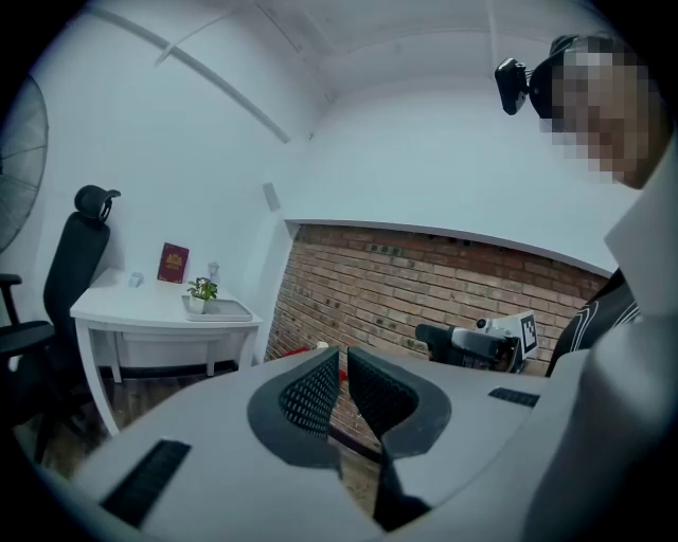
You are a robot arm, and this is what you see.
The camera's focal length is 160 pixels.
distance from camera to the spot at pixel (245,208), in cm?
The depth is 105.7 cm.
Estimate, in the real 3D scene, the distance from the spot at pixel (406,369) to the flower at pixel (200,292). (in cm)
Estimated: 71.8 cm.
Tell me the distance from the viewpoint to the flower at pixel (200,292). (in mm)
It's 503 mm away.
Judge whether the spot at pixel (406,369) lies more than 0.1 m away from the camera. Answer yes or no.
no
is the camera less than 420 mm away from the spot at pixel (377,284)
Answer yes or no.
no
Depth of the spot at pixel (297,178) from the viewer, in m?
Its depth is about 1.263 m.
